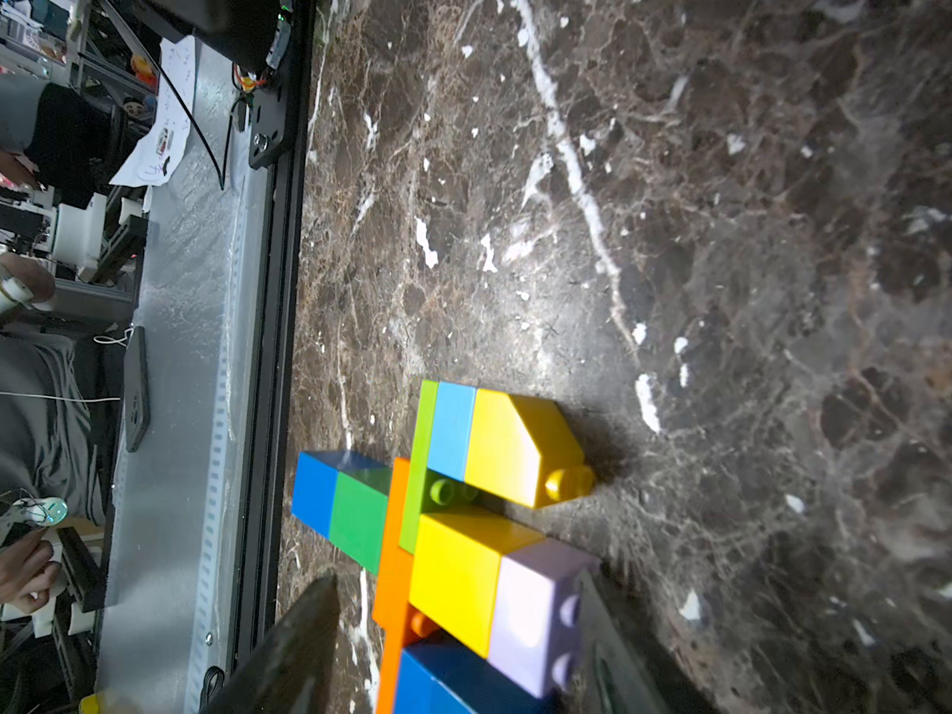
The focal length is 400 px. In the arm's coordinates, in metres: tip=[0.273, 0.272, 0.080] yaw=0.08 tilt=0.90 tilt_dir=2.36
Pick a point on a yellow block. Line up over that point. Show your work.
Yellow block: at (460, 526)
Going straight down, the gripper lands at: (529, 561)
Offset right in the picture ≈ -0.029 m
Offset up in the picture ≈ 0.005 m
Picture right, in the arm's axes = (cos(yaw), sin(yaw)) = (cos(0.08), sin(0.08)) = (0.997, 0.080)
Picture up, in the arm's axes = (-sin(yaw), cos(yaw)) = (-0.080, 0.997)
Move = offset right × picture right + offset up × picture up = -0.029 × (0.997, 0.080) + 0.005 × (-0.080, 0.997) = (-0.029, 0.003) m
New position = tip + move = (0.273, 0.272) + (-0.029, 0.003) = (0.244, 0.275) m
Distance to move = √((-0.029)² + 0.003²) = 0.029 m
Lined up to begin with (within 0.02 m)? 0.029 ≥ 0.02, so no
